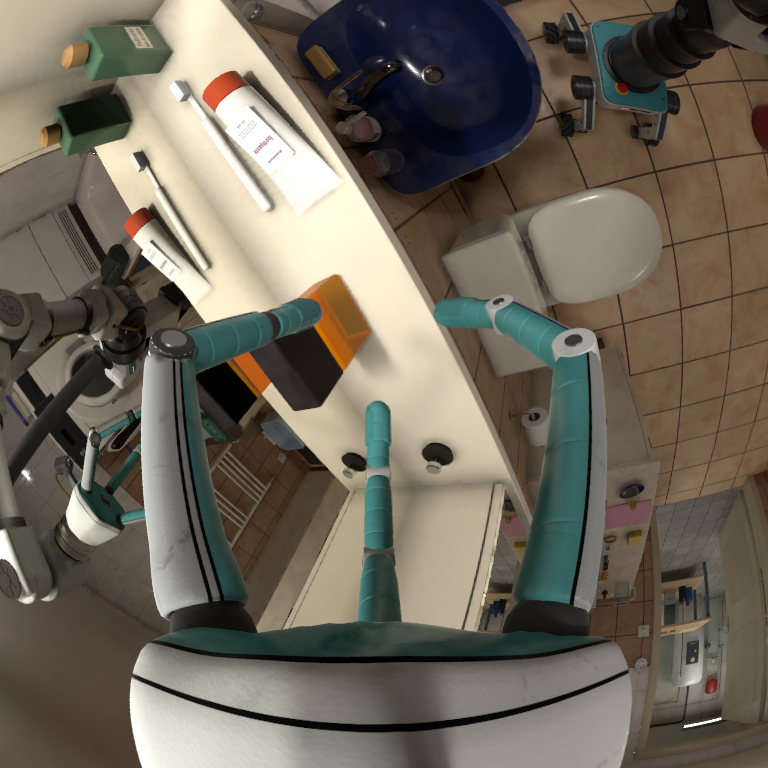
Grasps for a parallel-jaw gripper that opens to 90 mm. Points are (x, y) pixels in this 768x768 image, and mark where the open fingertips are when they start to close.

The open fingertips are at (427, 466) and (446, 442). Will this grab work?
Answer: No

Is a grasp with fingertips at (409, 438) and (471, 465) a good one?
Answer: Yes

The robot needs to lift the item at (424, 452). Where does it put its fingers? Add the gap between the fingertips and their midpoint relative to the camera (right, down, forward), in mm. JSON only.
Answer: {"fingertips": [[413, 447], [462, 461]], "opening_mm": 61, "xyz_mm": [64, 84, 386]}

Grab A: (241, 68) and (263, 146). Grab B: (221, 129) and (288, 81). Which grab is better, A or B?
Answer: B

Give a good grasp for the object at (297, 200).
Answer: [[249, 157], [286, 95]]

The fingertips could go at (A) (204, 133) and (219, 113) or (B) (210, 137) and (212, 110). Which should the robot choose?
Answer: A

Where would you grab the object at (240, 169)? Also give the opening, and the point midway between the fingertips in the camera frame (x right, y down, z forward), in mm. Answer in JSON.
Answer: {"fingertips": [[213, 150], [232, 127]], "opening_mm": 33, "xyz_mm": [-145, -220, 215]}

